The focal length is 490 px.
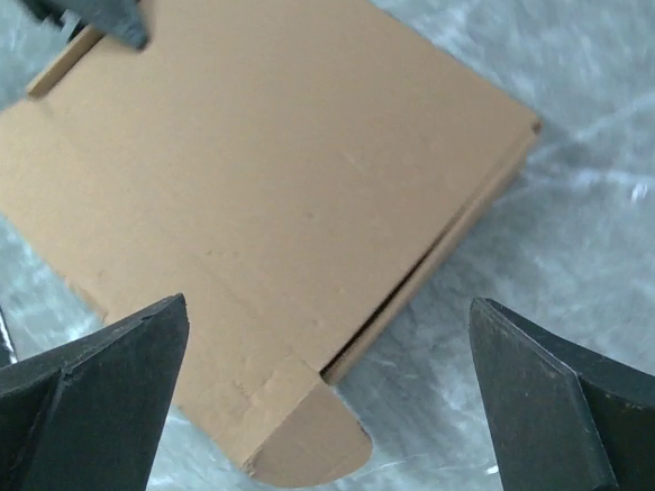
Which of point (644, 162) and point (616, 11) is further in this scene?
point (616, 11)

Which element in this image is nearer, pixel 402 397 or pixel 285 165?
pixel 285 165

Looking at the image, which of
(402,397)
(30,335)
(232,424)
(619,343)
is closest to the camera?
(232,424)

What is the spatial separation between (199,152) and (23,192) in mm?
111

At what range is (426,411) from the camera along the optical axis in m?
0.298

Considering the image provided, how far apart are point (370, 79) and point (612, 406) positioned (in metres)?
0.254

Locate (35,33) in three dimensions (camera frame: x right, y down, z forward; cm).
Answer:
(-30.7, -22.3, 52.1)

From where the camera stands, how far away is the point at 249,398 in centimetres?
24.5

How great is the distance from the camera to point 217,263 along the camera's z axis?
0.272m

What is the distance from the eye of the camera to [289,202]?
277 millimetres

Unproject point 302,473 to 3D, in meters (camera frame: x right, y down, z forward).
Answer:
(-0.012, 0.113, 0.241)

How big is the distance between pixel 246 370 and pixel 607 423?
0.203 meters

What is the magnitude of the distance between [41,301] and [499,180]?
1.282ft

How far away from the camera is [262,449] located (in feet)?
0.779

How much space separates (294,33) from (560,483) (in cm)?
29.2

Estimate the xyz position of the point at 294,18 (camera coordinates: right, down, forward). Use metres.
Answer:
(-0.021, -0.145, 0.312)

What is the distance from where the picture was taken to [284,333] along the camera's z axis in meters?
0.255

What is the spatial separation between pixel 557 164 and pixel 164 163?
244mm

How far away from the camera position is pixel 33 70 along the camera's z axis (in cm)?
50.9

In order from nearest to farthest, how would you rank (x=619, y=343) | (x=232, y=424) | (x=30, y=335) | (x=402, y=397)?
1. (x=232, y=424)
2. (x=619, y=343)
3. (x=402, y=397)
4. (x=30, y=335)

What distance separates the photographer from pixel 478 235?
31.1 cm

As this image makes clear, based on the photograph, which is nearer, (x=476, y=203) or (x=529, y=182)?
(x=476, y=203)

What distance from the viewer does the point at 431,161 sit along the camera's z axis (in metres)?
0.269
